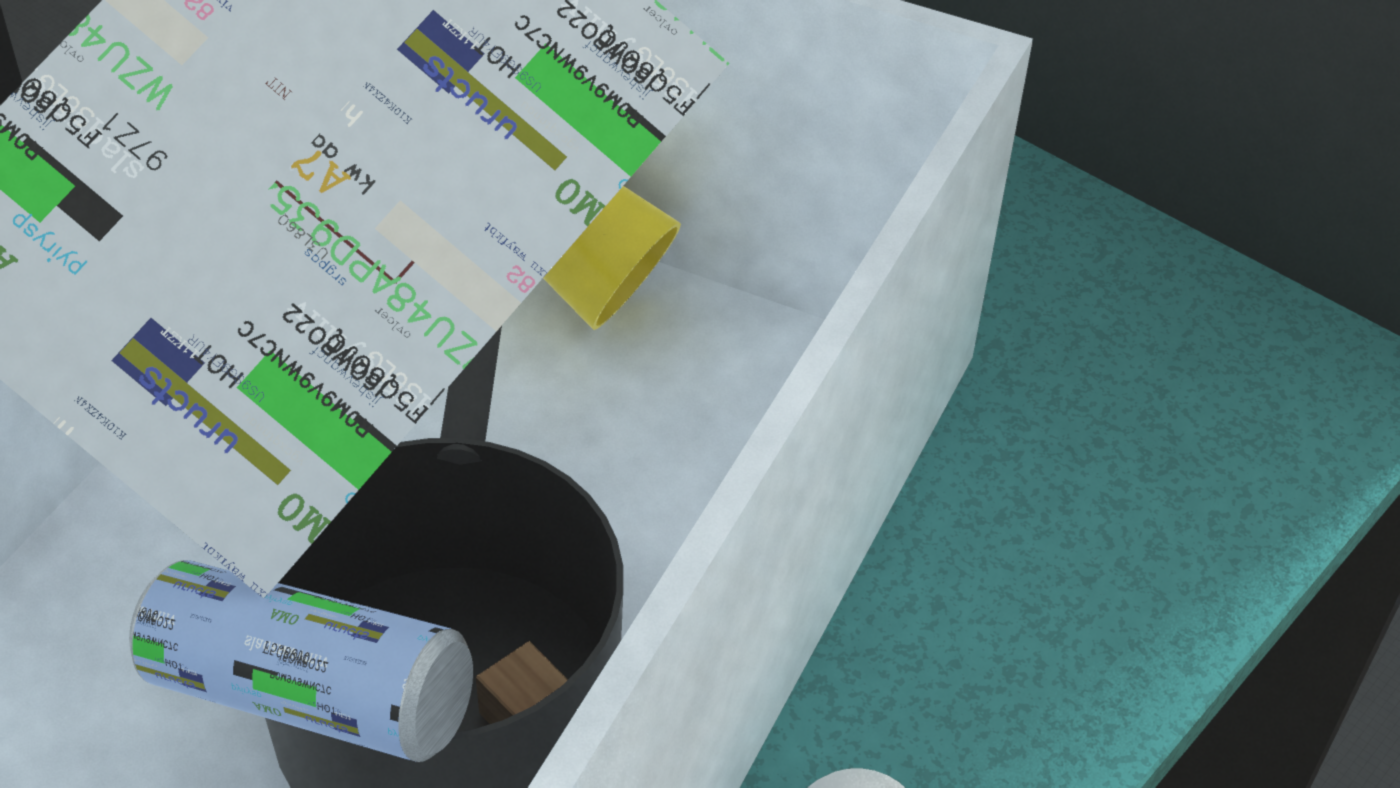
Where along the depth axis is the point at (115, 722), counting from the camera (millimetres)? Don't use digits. Eight hundred seventy-nine millimetres
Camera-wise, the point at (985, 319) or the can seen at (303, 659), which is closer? The can seen at (303, 659)
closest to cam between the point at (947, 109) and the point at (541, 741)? The point at (541, 741)
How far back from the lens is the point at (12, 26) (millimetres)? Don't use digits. Two thousand six hundred forty-six millimetres
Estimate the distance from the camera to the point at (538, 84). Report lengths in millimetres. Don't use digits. Seven hundred eighty-eight millimetres
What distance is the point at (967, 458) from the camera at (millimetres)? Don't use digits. One thousand sixteen millimetres
